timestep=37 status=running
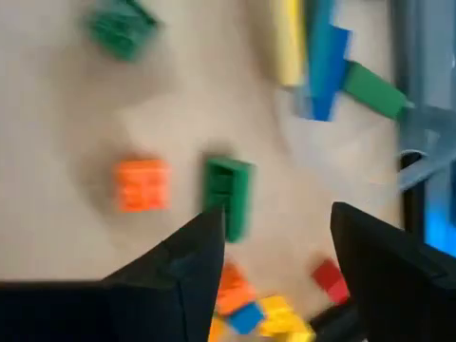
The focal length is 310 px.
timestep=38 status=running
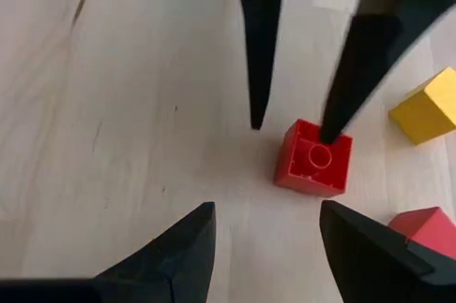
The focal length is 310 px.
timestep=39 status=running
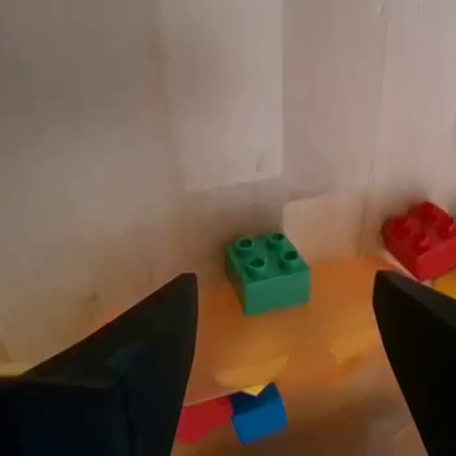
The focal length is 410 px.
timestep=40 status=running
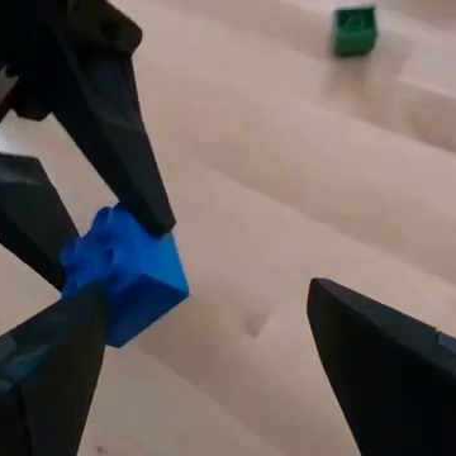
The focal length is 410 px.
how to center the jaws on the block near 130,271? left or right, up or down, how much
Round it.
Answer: Left by 2 cm, up by 1 cm
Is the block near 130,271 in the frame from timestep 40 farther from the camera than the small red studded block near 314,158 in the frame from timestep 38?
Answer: No
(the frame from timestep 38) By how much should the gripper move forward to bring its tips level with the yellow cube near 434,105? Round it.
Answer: 8 cm
